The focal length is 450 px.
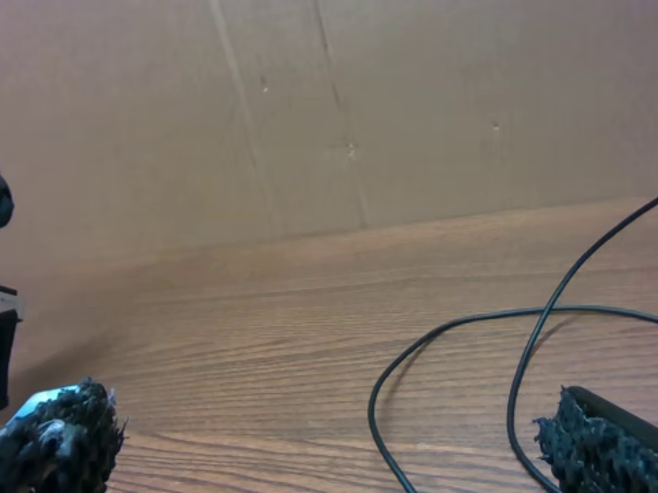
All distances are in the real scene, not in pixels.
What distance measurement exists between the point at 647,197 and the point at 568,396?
57.2 cm

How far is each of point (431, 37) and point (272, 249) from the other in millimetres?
365

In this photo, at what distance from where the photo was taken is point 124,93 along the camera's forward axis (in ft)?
2.160

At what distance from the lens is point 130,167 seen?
2.341 ft

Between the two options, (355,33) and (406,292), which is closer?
(406,292)

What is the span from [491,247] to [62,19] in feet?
2.182

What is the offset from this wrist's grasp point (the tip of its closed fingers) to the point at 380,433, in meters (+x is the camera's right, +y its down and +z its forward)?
(0.035, 0.102, 0.228)

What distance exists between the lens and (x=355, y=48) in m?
0.551

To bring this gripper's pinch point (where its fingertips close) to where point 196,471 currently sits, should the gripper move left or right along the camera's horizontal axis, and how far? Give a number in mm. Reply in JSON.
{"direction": "left", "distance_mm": 101}

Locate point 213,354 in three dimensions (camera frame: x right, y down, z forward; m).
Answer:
(-0.120, 0.112, 0.467)

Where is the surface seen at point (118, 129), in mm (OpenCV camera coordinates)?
(-323, -180, 688)

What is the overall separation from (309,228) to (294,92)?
19.9 cm

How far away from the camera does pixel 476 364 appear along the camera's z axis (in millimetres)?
359

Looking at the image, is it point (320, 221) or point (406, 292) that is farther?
point (320, 221)

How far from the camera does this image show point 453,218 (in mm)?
619

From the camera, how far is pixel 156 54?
2.031ft

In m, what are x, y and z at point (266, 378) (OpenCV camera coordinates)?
(-0.057, 0.122, 0.411)

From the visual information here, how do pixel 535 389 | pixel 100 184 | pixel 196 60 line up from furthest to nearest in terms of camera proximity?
pixel 100 184
pixel 196 60
pixel 535 389

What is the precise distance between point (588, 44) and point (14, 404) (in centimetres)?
74.1

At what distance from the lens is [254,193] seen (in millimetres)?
679

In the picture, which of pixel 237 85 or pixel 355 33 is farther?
pixel 237 85

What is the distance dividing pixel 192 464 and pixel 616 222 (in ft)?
1.656

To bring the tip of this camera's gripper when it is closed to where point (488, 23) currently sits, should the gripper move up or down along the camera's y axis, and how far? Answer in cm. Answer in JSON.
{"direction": "up", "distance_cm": 29.1}

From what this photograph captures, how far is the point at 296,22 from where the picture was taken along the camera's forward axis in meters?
0.554

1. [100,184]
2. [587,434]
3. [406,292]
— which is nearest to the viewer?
[587,434]

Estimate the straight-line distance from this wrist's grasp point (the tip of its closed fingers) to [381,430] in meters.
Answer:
0.254

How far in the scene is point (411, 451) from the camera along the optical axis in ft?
0.993
